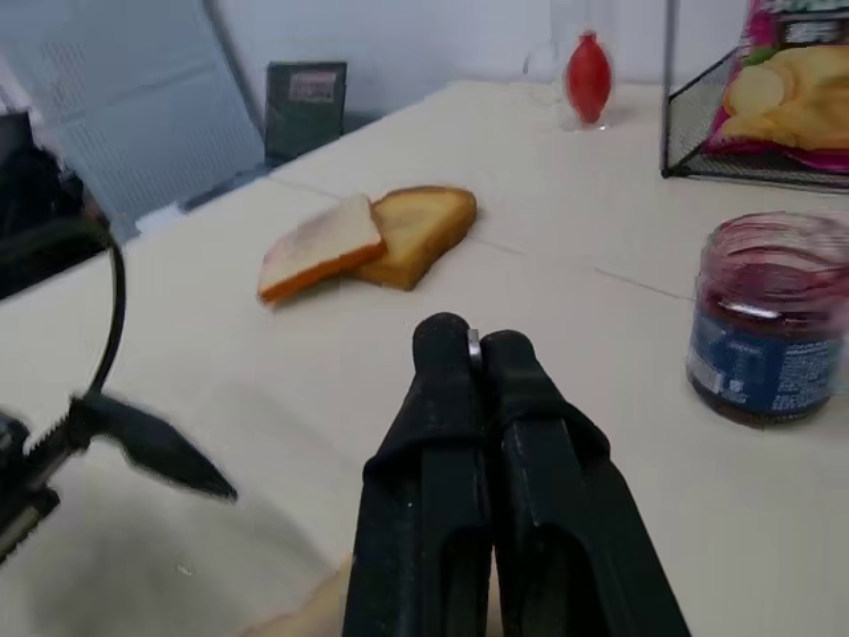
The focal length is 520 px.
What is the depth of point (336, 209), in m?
0.480
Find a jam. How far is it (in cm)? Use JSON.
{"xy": [744, 308], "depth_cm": 20.8}
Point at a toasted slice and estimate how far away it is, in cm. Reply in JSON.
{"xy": [340, 239], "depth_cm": 42.5}
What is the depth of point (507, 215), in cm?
45.8
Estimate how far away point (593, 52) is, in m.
0.530
